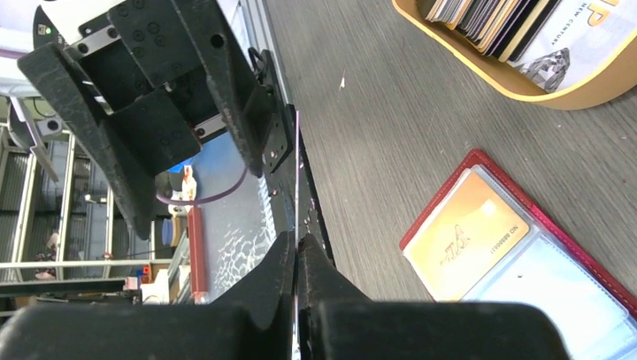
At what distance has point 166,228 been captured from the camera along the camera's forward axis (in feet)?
12.787

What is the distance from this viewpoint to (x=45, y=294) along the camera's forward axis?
3330mm

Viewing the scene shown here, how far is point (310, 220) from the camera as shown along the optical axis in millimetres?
462

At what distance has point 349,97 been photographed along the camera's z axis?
1.355 feet

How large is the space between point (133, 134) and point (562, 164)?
261 millimetres

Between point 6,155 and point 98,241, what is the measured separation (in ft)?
4.106

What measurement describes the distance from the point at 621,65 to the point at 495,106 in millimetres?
91

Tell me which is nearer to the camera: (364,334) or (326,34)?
(364,334)

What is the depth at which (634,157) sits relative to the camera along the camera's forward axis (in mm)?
194

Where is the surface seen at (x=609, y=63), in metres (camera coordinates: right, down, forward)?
(0.124, -0.050, 0.169)

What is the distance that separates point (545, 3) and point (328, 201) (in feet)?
0.884

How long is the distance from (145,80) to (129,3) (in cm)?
4.8

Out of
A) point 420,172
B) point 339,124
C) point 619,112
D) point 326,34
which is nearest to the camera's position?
point 619,112

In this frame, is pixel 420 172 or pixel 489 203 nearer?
pixel 489 203

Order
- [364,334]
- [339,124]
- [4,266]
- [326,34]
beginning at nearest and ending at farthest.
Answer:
[364,334]
[339,124]
[326,34]
[4,266]

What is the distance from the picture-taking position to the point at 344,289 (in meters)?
0.087

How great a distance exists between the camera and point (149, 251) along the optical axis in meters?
3.830

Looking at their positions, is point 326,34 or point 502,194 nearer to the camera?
point 502,194

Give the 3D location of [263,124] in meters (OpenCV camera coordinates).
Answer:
(-0.037, -0.037, 0.255)

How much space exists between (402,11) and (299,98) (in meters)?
0.244

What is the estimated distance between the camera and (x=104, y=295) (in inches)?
138.00

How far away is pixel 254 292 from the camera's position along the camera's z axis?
0.278ft

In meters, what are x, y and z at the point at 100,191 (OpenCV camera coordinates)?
(-2.285, 0.120, 3.901)
